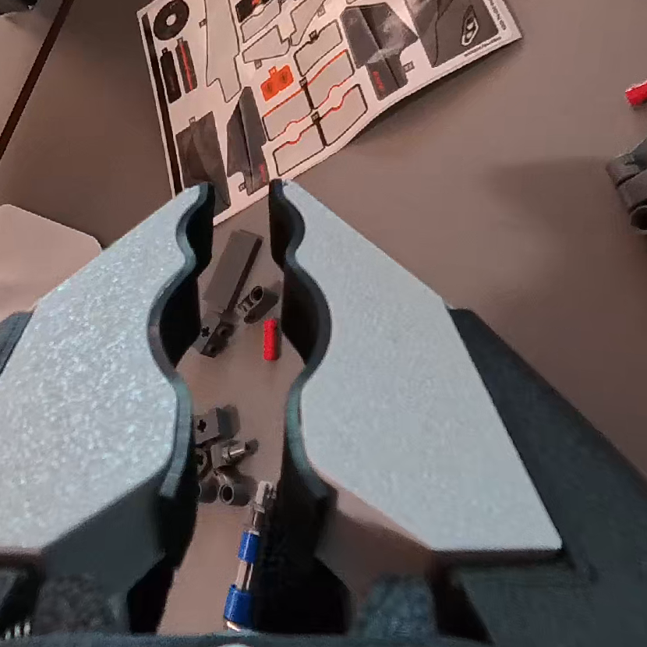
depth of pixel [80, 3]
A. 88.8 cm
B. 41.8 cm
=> B
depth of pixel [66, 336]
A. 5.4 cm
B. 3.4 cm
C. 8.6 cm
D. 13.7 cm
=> C
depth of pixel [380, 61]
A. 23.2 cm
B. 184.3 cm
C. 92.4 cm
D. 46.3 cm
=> A
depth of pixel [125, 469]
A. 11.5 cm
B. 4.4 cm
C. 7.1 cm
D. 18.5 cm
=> C
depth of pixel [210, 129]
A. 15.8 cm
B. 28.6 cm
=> B
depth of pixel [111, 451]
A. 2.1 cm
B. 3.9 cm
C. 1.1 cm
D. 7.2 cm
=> D
